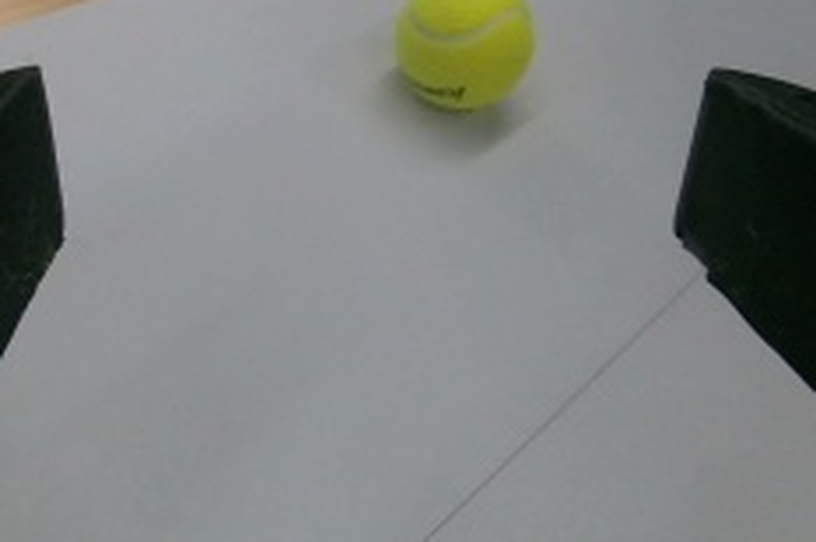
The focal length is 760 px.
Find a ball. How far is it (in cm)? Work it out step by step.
Pixel: (467, 36)
Edges: (397, 40), (534, 40)
Size in pixels = 534 - 397 = 137 px
True size ≈ 6.2 cm
Depth = focal length · true size / size in pixels = 760 · 6.2 / 137 = 34.4 cm
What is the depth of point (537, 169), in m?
0.360
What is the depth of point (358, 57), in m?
0.400
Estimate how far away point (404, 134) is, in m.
0.363
